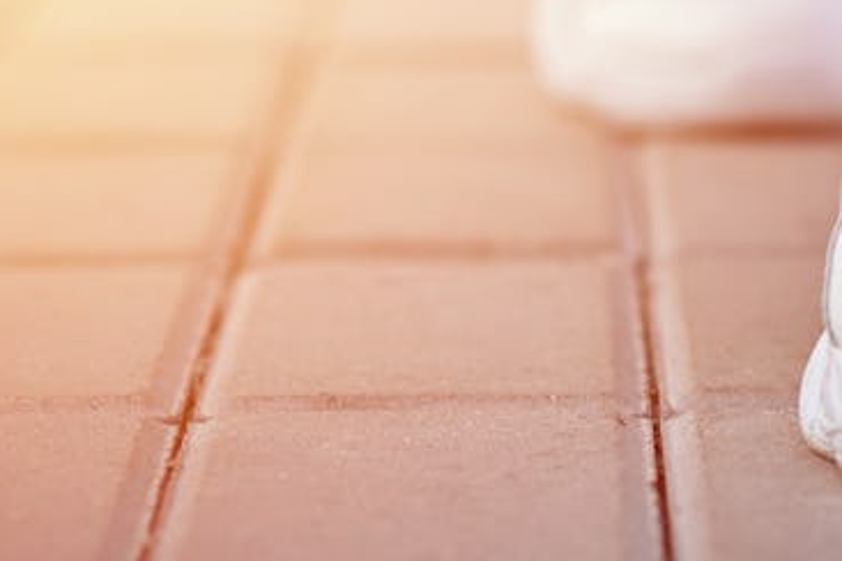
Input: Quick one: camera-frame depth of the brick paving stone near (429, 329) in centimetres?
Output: 81.2
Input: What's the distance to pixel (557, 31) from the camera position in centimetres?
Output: 100.2
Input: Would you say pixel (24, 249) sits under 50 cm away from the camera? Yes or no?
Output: No
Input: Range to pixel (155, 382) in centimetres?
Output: 77.7
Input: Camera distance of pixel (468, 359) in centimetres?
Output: 79.3
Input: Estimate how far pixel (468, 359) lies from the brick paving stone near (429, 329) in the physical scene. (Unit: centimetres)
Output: 2.2
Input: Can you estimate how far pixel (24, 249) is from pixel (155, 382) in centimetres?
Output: 10.1
